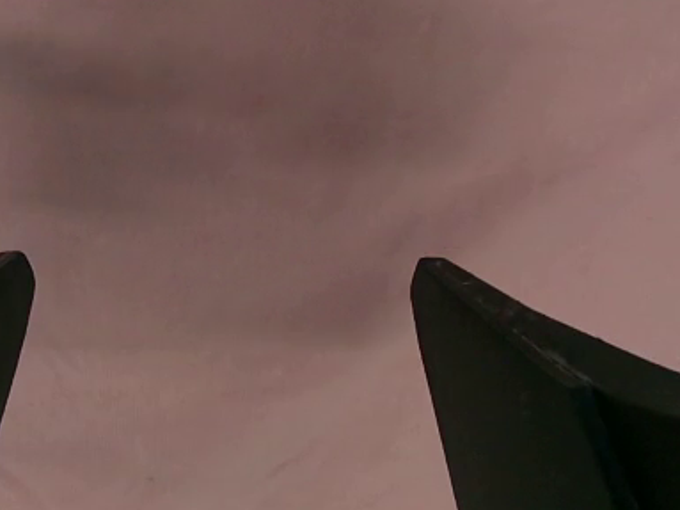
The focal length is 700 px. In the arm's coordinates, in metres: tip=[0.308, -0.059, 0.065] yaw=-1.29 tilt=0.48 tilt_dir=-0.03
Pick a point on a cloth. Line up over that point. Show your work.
Cloth: at (231, 36)
Going straight down, the gripper lands at: (201, 182)
Gap right in the picture ≈ 0.008 m
Gap up in the picture ≈ 0.040 m
Picture right, in the arm's axes = (cos(yaw), sin(yaw)) = (cos(-1.29), sin(-1.29)) = (0.277, -0.961)
Picture up, in the arm's axes = (-sin(yaw), cos(yaw)) = (0.961, 0.277)
Move = gap right × picture right + gap up × picture up = 0.008 × (0.277, -0.961) + 0.040 × (0.961, 0.277) = (0.041, 0.003) m
New position = tip + move = (0.308, -0.059) + (0.041, 0.003) = (0.349, -0.056) m
Distance to move = √(0.041² + 0.003²) = 0.041 m
Lined up to begin with (within 0.02 m)? 0.041 ≥ 0.02, so no
